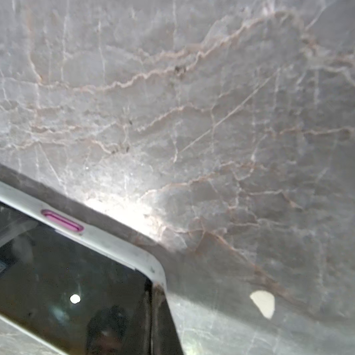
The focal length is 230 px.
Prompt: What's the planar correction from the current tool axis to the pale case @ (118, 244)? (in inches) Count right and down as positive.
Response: -0.5, -0.7

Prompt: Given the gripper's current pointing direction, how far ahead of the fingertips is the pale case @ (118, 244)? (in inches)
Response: 0.6

